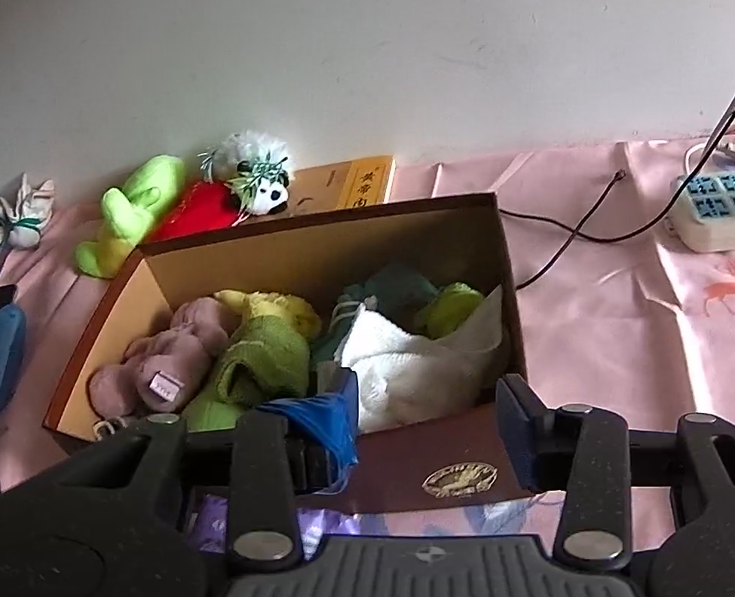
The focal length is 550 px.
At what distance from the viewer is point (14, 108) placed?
719mm

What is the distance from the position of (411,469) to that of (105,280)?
1.744 feet

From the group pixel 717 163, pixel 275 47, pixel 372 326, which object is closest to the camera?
pixel 372 326

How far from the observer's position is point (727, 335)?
1.266 ft

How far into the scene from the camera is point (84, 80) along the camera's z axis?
67.8 cm

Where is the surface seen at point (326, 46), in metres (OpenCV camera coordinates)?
(-0.053, -0.293, 0.614)

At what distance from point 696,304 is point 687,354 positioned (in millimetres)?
64

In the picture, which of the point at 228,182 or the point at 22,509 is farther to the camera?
the point at 228,182

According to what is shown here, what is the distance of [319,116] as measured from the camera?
0.676 meters

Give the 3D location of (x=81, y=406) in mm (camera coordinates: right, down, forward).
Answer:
(-217, 85, 381)

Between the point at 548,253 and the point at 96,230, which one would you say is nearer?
the point at 548,253

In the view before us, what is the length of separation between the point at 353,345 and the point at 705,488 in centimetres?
26.1

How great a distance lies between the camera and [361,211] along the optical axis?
1.458 ft

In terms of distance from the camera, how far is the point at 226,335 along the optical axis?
44.1 centimetres

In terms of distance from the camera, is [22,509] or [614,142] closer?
[22,509]

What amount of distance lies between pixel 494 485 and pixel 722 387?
0.631 ft

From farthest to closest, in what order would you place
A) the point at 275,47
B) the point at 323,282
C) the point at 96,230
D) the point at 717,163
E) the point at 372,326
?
the point at 96,230
the point at 275,47
the point at 717,163
the point at 323,282
the point at 372,326

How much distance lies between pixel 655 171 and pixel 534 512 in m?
0.427

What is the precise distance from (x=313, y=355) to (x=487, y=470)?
160 mm

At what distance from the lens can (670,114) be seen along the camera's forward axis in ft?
1.963

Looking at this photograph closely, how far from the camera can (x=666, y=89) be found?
0.578 metres

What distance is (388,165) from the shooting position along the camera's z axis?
0.683 m

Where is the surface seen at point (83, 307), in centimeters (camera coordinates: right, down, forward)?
(-35.2, 1.8, 63.2)
